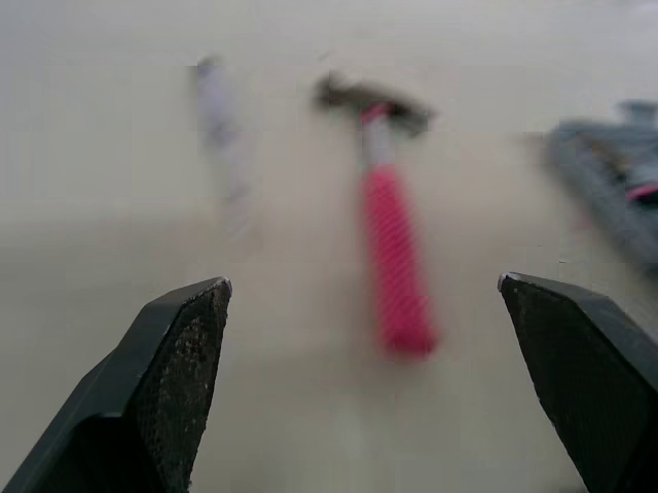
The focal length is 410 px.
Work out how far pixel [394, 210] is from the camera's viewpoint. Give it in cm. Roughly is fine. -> Estimated at 19 cm.
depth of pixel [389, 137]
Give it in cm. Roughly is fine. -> That's 25 cm.
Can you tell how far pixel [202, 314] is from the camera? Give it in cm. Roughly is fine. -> Maybe 8 cm.
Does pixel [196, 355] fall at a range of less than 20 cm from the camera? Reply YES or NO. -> YES
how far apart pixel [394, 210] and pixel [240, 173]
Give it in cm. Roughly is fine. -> It comes to 8 cm.
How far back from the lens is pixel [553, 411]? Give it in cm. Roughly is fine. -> Its depth is about 8 cm.
